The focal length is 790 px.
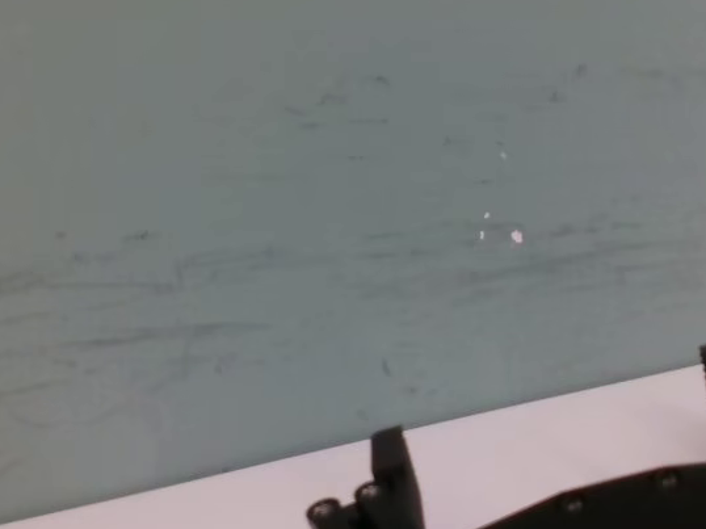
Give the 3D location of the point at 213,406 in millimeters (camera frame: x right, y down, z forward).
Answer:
(-91, 92, 517)

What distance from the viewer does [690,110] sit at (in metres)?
0.569

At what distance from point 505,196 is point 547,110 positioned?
65 mm

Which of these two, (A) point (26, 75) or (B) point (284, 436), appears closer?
(A) point (26, 75)

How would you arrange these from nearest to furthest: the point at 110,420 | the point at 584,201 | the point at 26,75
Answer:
the point at 26,75, the point at 110,420, the point at 584,201

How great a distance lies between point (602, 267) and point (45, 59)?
393 millimetres

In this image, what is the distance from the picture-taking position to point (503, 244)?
0.550 m

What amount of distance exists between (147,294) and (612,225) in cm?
32.8

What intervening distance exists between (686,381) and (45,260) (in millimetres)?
451

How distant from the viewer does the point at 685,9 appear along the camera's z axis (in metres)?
0.552

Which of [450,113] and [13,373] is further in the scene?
[450,113]

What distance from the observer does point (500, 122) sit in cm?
53.3

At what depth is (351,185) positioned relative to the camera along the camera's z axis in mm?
514

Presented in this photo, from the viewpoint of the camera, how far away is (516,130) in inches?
21.13

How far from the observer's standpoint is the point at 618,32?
1.779 ft

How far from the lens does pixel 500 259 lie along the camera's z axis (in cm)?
55.1

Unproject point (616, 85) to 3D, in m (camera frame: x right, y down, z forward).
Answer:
(0.184, -0.125, 0.550)

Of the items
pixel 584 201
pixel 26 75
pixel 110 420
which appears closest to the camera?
pixel 26 75

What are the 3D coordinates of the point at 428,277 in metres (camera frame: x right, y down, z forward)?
(0.052, 0.009, 0.540)

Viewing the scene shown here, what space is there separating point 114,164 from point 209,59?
0.084 metres

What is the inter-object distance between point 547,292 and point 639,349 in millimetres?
94

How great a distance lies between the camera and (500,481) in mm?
469

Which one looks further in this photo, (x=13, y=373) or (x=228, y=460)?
(x=228, y=460)
